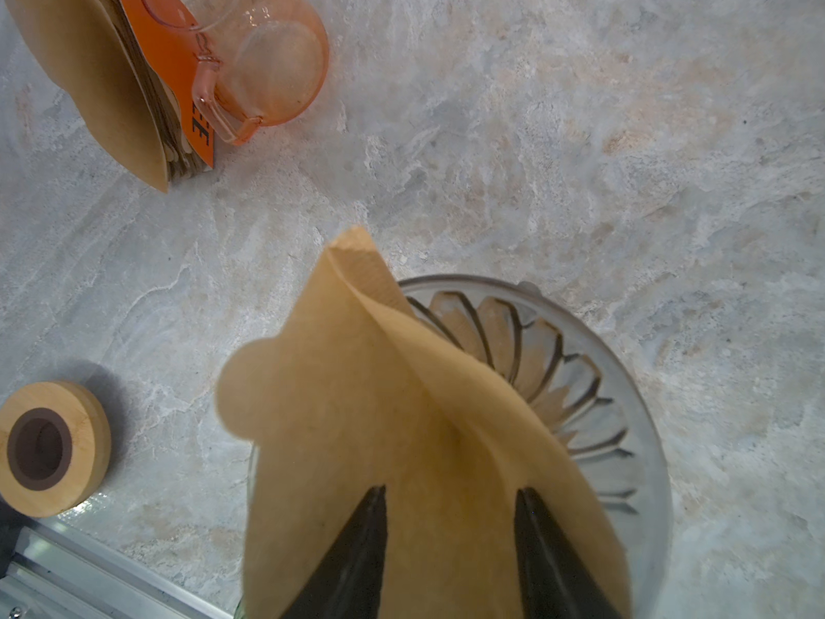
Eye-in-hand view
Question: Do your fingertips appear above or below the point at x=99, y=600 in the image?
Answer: above

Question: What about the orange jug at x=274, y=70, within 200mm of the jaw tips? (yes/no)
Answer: no

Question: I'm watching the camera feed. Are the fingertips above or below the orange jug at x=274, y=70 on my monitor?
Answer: below

